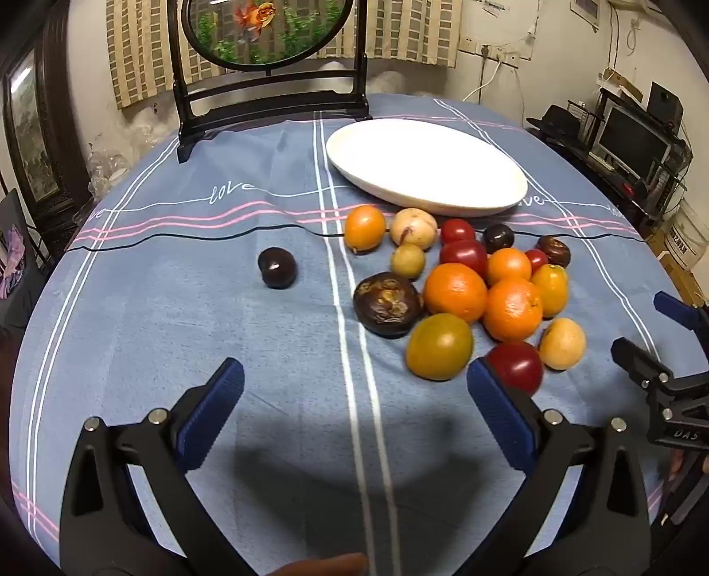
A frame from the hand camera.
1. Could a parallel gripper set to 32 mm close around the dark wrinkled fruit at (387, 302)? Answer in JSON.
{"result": false}
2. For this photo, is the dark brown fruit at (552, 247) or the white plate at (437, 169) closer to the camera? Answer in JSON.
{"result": "dark brown fruit"}
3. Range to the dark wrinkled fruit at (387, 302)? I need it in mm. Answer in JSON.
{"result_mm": 171}
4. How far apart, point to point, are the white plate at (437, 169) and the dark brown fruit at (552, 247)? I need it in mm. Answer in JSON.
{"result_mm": 182}
